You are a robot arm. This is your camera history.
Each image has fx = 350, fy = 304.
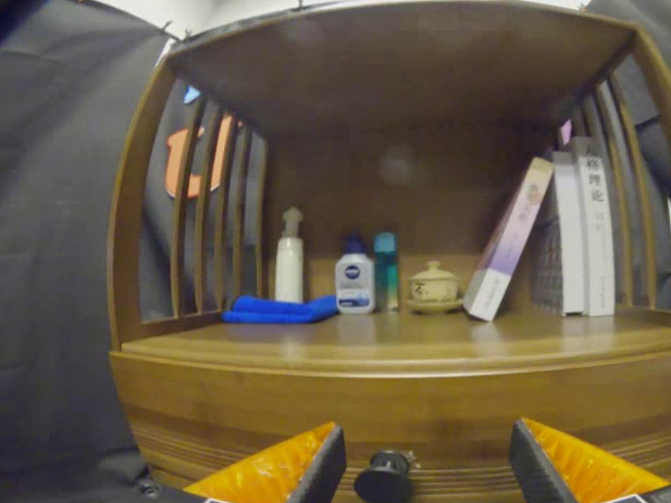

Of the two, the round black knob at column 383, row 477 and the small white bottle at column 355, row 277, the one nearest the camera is the round black knob.
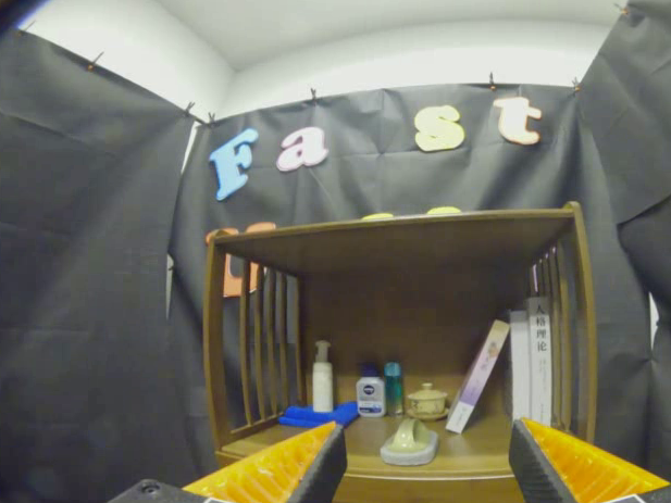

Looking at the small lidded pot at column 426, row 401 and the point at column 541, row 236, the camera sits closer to the point at column 541, row 236.
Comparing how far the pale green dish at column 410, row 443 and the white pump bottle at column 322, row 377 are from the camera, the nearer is the pale green dish.
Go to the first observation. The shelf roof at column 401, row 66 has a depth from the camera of 39.3cm.
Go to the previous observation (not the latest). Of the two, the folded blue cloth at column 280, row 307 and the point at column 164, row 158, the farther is the point at column 164, row 158.
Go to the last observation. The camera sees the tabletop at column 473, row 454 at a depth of 39.4cm.
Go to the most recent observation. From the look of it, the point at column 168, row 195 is 144.7cm from the camera.
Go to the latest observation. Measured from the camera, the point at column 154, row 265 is 131.9cm away.
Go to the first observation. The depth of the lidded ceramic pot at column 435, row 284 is 47.5cm.
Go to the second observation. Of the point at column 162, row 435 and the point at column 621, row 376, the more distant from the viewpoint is the point at column 162, row 435.
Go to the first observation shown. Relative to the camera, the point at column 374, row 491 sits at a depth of 16.8cm.
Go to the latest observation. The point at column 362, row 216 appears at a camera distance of 125.1cm.
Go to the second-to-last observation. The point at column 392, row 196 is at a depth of 58.8cm.
